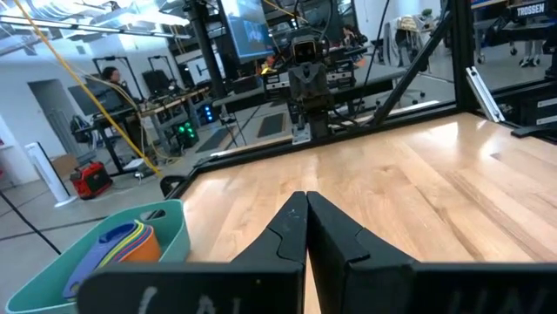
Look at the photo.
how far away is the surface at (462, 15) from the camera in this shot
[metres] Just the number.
0.61

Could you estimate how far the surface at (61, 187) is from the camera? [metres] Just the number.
3.85

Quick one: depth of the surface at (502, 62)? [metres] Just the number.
4.03

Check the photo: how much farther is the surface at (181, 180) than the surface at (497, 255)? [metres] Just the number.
0.45

